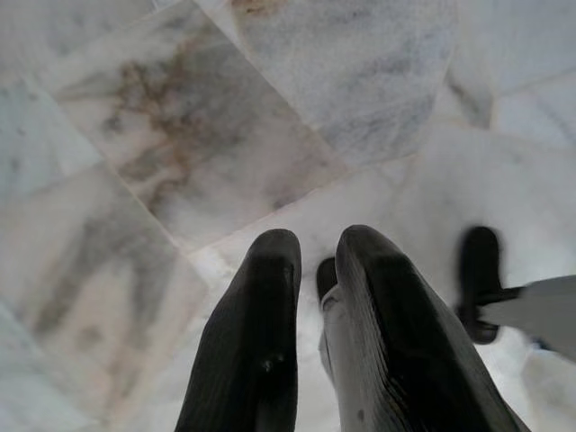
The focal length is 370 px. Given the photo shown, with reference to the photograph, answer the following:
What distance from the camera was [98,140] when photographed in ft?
2.196

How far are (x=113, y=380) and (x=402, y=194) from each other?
0.622 metres

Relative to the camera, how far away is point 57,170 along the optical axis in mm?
670

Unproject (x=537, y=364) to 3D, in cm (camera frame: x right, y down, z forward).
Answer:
(43.7, 26.5, 64.3)

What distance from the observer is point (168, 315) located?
0.659 m

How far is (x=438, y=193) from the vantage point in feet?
2.139

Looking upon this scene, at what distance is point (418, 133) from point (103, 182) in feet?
1.895

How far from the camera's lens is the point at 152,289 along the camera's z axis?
0.661 m

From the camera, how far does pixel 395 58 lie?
2.156 feet

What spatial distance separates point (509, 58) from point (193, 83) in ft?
1.885

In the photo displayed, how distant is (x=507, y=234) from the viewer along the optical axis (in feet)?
2.131

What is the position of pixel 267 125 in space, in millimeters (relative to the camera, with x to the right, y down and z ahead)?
(-42, -161, 660)

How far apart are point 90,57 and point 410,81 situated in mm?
588

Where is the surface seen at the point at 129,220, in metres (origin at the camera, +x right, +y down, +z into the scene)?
(-0.295, 0.010, 0.665)

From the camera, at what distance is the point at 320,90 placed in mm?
659

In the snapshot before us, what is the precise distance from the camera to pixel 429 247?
2.136 ft

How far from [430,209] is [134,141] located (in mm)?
550

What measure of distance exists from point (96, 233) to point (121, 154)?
152mm
